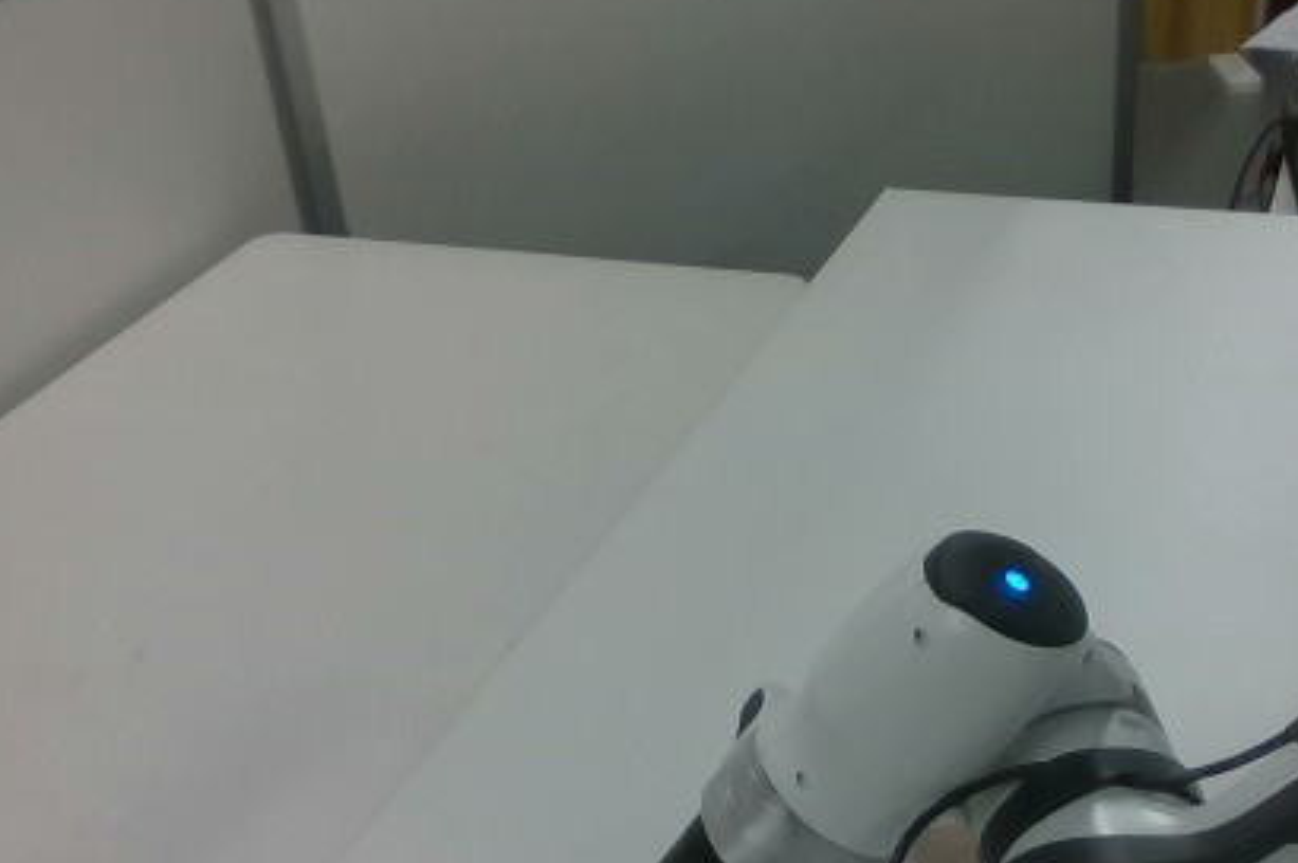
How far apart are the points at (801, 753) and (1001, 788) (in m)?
0.09
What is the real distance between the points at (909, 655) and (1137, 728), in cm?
11.7
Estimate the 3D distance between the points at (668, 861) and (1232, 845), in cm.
26.0
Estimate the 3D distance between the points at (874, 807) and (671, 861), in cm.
11.8
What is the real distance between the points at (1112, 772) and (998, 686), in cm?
7.0
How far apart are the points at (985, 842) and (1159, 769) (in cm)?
8.1
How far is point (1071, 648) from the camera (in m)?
0.77
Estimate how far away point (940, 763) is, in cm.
78.5
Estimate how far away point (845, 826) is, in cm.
80.9
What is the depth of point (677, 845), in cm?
88.3
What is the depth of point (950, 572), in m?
0.77
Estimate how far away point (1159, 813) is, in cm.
77.9
